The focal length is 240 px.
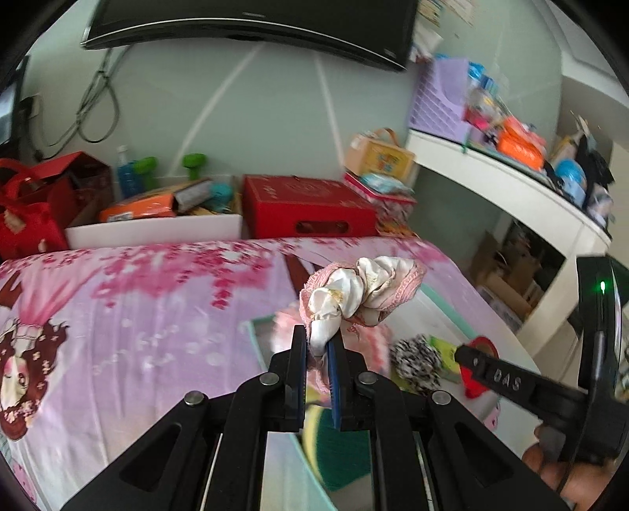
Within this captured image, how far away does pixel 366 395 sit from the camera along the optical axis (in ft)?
0.223

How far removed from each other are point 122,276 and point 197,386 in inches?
9.14

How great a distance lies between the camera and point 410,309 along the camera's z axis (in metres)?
0.367

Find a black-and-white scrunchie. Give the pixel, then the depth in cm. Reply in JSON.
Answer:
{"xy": [417, 364], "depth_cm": 23.2}

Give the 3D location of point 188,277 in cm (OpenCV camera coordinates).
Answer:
(-19.0, 1.0, 33.4)

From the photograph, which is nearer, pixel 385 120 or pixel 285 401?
pixel 285 401

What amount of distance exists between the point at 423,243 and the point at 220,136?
0.658m

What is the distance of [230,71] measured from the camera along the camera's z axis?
48.3cm

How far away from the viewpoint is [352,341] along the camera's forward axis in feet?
0.377

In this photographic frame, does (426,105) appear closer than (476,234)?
Yes

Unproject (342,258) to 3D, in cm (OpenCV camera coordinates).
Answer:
(5.6, -2.2, 45.4)

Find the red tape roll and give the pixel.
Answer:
(473, 386)

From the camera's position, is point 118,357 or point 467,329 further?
point 467,329

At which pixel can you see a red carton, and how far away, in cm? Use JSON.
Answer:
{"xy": [307, 210], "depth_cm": 56.0}

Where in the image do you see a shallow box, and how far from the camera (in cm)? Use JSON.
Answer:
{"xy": [252, 334], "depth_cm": 24.7}

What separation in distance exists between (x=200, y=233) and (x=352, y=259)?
0.985 feet

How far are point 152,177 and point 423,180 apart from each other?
3.466 feet

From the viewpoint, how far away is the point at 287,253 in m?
0.438

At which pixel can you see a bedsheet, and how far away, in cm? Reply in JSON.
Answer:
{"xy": [138, 315], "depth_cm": 25.4}

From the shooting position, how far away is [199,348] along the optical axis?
245 mm

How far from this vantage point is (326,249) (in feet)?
1.559

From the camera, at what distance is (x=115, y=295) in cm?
26.3

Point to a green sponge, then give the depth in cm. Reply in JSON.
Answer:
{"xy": [346, 448], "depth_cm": 14.3}
